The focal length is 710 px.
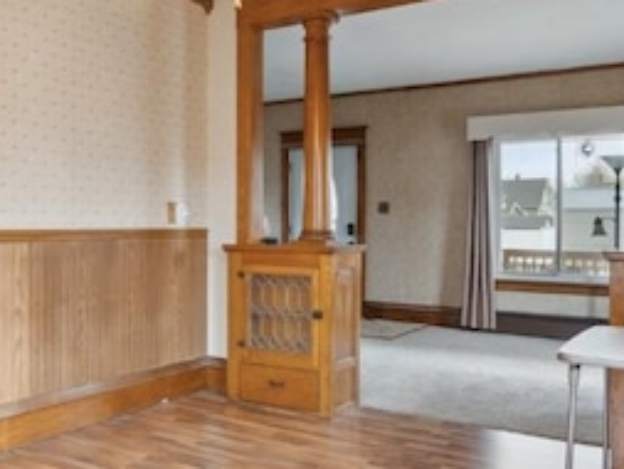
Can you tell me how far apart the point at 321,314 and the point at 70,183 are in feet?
5.43

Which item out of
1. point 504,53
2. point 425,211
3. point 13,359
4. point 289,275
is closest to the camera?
point 13,359

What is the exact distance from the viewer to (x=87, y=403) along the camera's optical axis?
386 centimetres

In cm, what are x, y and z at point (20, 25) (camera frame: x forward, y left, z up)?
(345, 151, 108)

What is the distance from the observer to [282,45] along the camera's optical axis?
6.26m

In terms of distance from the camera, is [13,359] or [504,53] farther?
[504,53]

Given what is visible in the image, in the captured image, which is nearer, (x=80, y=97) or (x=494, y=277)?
(x=80, y=97)

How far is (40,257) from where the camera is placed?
358 centimetres

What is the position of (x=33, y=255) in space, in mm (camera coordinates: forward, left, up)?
(3535, 1472, -110)

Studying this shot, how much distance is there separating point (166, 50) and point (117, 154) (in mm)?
835

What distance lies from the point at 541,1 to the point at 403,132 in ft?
10.6

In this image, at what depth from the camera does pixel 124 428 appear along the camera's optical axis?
152 inches

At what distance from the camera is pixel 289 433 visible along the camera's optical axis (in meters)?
3.90

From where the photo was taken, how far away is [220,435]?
12.5 ft

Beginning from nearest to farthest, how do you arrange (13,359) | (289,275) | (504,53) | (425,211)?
1. (13,359)
2. (289,275)
3. (504,53)
4. (425,211)

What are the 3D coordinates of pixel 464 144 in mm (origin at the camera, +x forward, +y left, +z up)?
(8095, -1604, 995)

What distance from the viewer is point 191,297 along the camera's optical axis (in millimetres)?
4748

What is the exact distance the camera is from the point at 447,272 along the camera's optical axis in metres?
8.21

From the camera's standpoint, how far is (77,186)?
3.86 m

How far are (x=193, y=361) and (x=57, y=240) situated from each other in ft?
4.78

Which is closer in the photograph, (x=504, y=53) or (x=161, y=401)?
(x=161, y=401)

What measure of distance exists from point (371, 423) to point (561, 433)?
1.00 metres

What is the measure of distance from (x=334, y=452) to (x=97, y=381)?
1398 mm
